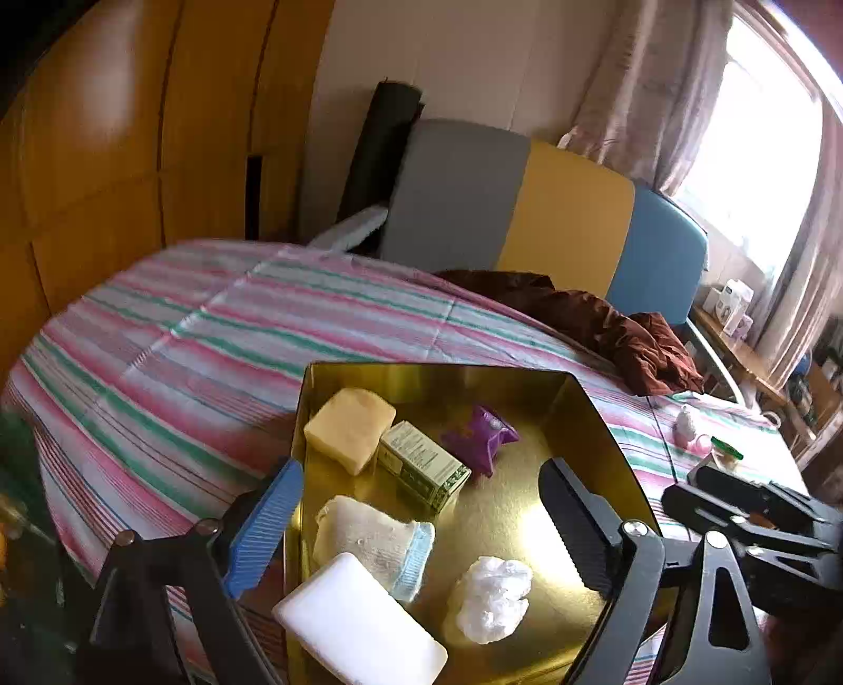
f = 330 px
Edge to edge, how wide is the green-and-white carton in inches? Just the number.
1.7
Who's farther from the camera here, the striped bedspread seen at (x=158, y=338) or the purple foil packet?
striped bedspread
Tell which is farther away: the yellow sponge block or the white soap-like bar.
yellow sponge block
Looking at this photo, what's the depth of the green-and-white carton in inches? Just the number.
9.3
Estimate the camera's range to the tray. Answer in inches. Just the number.
11.4
